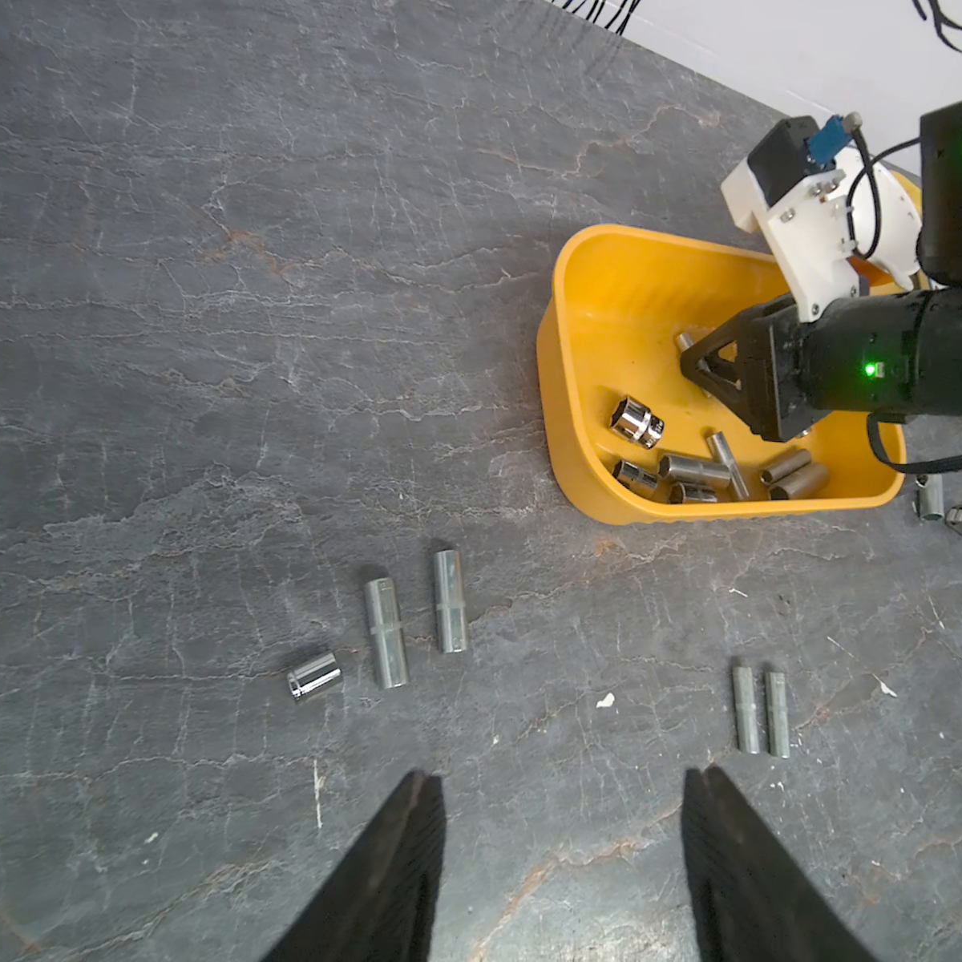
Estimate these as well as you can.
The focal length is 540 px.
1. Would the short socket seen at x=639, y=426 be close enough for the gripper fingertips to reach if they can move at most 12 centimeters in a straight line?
No
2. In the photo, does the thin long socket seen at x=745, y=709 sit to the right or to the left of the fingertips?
right
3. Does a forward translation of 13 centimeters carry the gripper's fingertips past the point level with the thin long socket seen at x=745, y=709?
No
